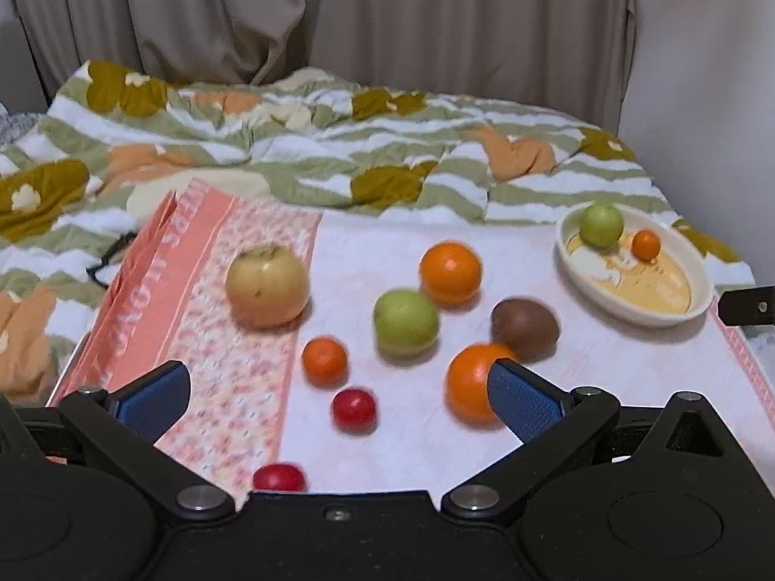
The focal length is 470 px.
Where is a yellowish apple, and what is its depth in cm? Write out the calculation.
Pixel: (267, 286)
Endpoints: (263, 245), (270, 330)
Apparent span = sqrt((270 - 263)^2 + (330 - 245)^2) = 85 px
Real span ≈ 7.1 cm
Distance from the camera = focal length * real span / apparent span = 470 * 7.1 / 85 = 39.3 cm
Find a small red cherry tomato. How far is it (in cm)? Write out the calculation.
Pixel: (354, 409)
Endpoints: (330, 411), (377, 411)
Apparent span = 377 - 330 = 47 px
Real span ≈ 3.3 cm
Distance from the camera = focal length * real span / apparent span = 470 * 3.3 / 47 = 33.0 cm
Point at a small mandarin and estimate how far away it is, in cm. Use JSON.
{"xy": [646, 244], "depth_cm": 44.9}
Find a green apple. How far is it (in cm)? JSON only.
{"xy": [602, 225], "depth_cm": 45.6}
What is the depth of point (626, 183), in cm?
95.0
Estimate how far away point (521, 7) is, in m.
1.276
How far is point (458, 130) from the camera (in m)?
1.133
